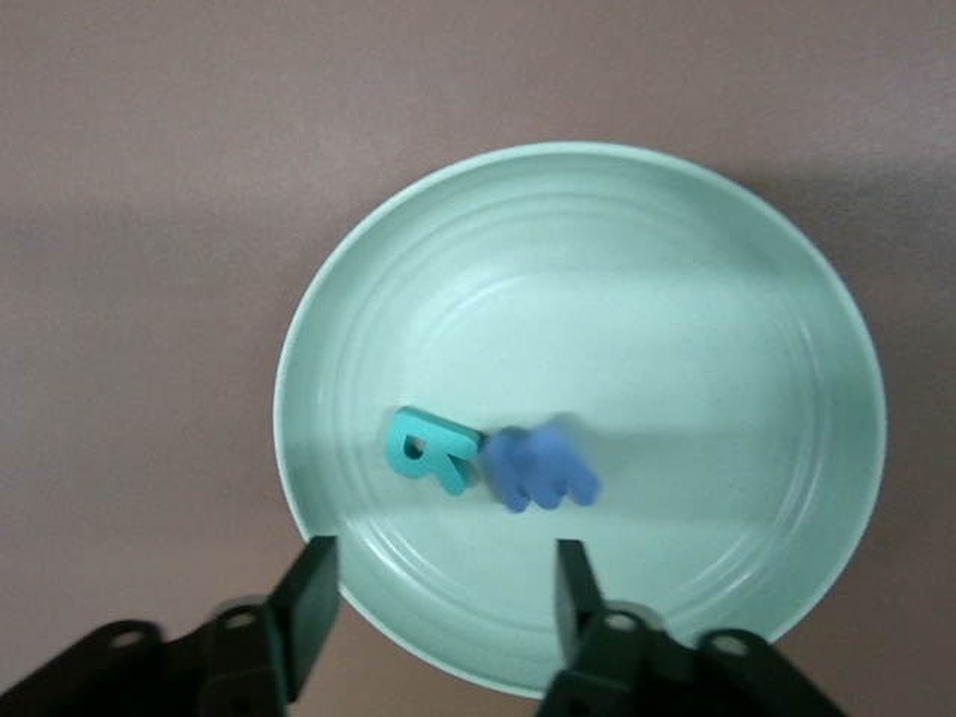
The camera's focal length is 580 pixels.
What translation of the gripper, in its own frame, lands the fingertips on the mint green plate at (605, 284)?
Move the gripper 5.2 centimeters right, 8.6 centimeters up and 4.0 centimeters forward.
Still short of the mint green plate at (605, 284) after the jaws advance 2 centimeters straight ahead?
yes
